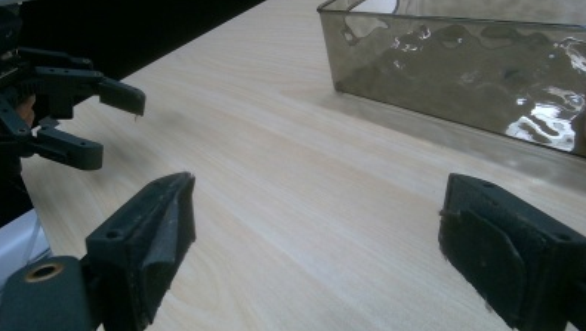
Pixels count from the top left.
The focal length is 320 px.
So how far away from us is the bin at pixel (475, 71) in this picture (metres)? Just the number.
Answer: 0.197
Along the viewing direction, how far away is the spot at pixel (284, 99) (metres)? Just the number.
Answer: 0.321
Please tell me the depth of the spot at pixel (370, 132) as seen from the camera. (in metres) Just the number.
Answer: 0.253
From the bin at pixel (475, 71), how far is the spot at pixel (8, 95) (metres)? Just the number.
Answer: 0.320
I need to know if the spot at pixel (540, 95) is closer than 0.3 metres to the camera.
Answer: yep
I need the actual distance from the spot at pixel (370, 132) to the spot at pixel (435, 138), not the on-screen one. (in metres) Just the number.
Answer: 0.047
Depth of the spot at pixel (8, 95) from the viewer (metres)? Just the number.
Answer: 0.228
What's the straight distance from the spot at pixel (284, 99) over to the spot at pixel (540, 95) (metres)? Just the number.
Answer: 0.204
